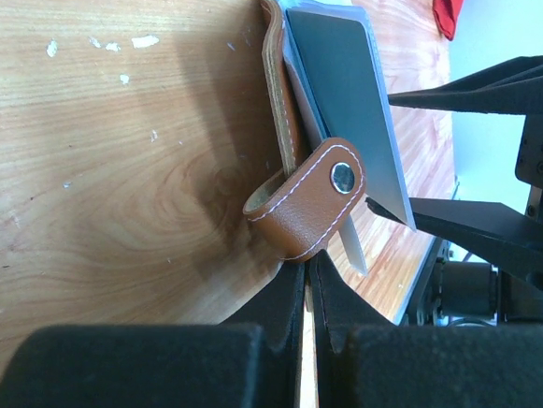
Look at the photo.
The picture puts the spot at (303, 269) at a depth of 12cm.
The distance between the lens and the spot at (349, 175) is 13cm.
The distance from the spot at (349, 175) to the spot at (69, 263) is 8cm.
